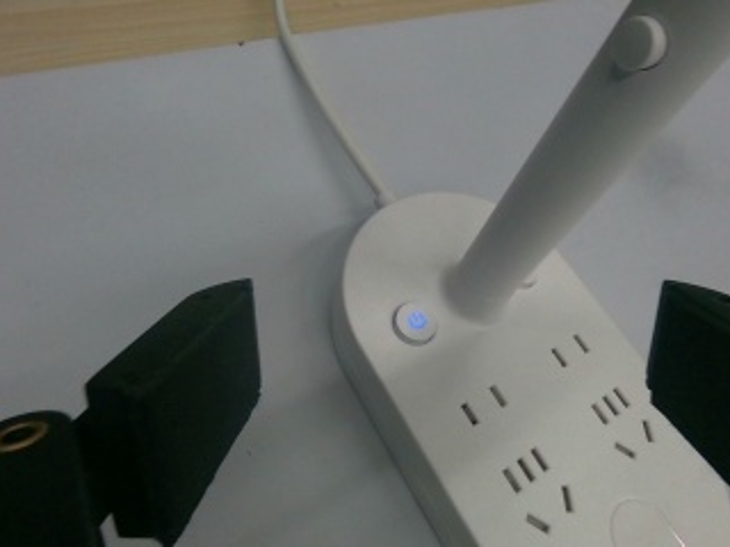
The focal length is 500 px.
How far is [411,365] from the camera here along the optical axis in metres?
0.167

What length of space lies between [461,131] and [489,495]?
0.198 metres

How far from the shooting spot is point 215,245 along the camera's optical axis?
0.696 feet

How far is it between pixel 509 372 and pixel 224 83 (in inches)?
7.89

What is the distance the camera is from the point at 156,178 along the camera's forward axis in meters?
0.223

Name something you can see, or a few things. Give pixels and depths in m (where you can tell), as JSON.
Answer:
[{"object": "lit blue round button", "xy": [414, 320], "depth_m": 0.174}, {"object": "thin white cord", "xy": [318, 96]}, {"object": "stiff white stem", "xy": [562, 147], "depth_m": 0.116}]

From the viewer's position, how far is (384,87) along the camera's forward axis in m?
0.283

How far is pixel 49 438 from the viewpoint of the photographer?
62 mm

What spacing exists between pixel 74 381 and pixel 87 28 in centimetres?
21.3

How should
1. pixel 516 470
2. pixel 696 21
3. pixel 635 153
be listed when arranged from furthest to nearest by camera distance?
pixel 516 470 → pixel 635 153 → pixel 696 21

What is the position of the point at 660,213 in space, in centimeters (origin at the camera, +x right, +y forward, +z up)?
(17.5, 27.8, 3.6)

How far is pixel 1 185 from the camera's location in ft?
0.685

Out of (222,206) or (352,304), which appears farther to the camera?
(222,206)

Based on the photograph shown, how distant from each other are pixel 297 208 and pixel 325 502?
12.4cm

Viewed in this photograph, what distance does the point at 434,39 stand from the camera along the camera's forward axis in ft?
1.037

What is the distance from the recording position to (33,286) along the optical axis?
19.1cm

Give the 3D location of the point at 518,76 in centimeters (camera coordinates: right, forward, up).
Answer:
(10.1, 31.5, 12.9)

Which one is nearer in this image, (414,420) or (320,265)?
(414,420)
